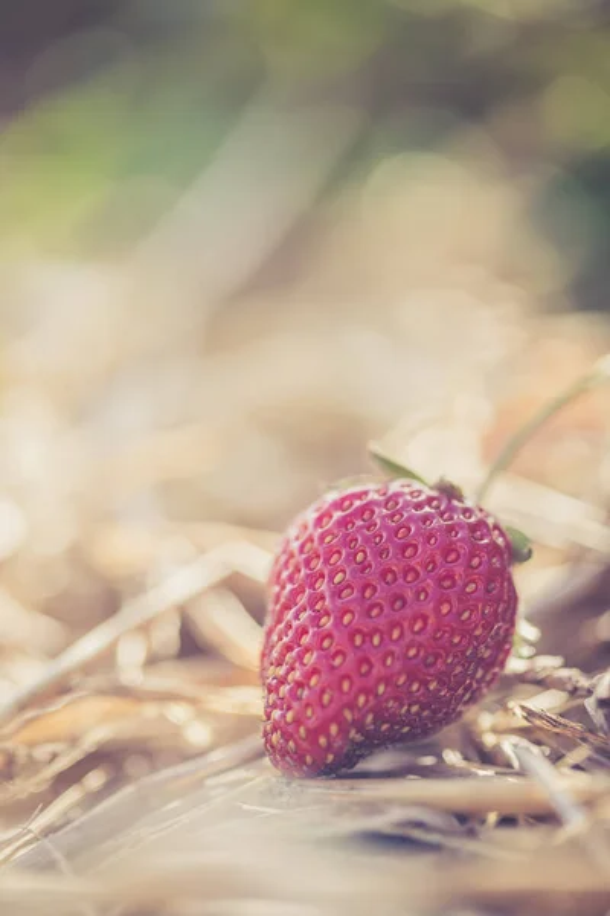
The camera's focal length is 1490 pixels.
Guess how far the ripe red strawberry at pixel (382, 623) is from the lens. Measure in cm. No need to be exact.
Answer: 15 centimetres
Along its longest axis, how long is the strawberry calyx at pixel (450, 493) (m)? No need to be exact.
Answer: 0.02 metres
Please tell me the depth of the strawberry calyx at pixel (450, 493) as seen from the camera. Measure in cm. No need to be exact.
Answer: 17 centimetres
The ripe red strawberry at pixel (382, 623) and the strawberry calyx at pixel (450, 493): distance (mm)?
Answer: 20 millimetres
